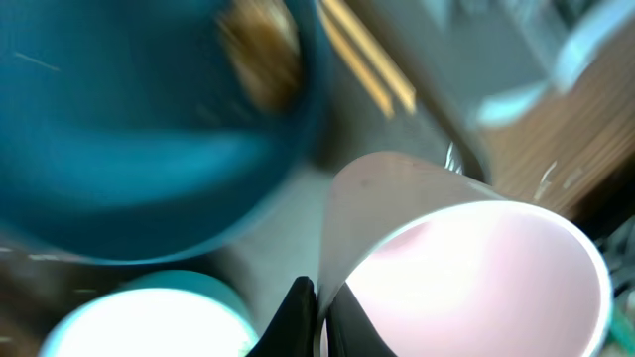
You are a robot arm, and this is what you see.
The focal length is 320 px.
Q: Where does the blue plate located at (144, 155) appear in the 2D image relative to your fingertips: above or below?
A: above
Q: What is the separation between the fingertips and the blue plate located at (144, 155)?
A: approx. 15.8cm
